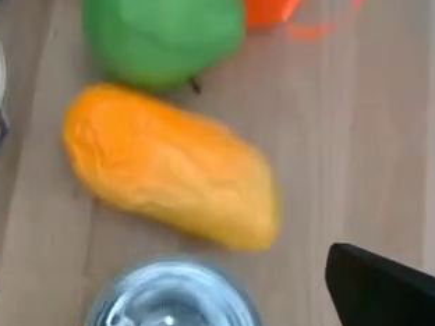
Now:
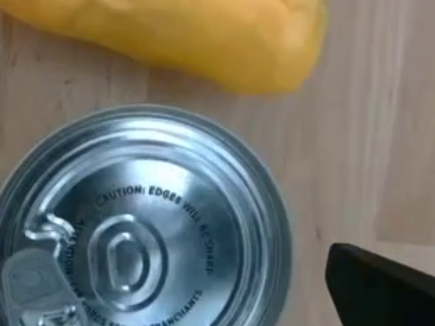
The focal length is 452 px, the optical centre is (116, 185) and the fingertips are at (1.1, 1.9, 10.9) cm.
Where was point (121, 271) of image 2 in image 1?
out of view
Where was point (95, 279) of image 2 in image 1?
out of view
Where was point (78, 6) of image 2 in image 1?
[145, 205]
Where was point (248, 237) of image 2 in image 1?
out of view
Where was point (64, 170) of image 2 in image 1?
[130, 291]
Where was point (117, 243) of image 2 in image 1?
out of view
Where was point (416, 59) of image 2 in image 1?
[352, 230]
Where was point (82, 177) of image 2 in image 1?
[140, 295]
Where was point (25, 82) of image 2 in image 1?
[105, 237]
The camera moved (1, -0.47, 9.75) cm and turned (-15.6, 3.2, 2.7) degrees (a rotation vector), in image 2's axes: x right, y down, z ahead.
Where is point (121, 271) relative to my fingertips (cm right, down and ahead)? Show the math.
Same point in image 1: out of view, so can't triangulate
Estimated depth: about 12.4 cm
Right of the camera = (x - centre x) * depth / focal length = (121 - 116) * 12.4 / 452 = 0.1 cm
Down from the camera = (y - centre y) * depth / focal length = (271 - 185) * 12.4 / 452 = 2.4 cm
Offset = (right, down, depth) - fingertips = (0.1, 2.4, 12.4) - (1.1, 1.9, 10.9) = (-1.0, 0.5, 1.5) cm
Is that point where the fingertips would close? maybe
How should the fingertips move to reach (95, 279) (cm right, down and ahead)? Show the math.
Same point in image 1: out of view, so can't triangulate
Estimated depth: about 12.4 cm
Right of the camera = (x - centre x) * depth / focal length = (95 - 116) * 12.4 / 452 = -0.6 cm
Down from the camera = (y - centre y) * depth / focal length = (279 - 185) * 12.4 / 452 = 2.6 cm
Offset = (right, down, depth) - fingertips = (-0.6, 2.6, 12.4) - (1.1, 1.9, 10.9) = (-1.7, 0.7, 1.5) cm
Is that point where the fingertips would close? maybe
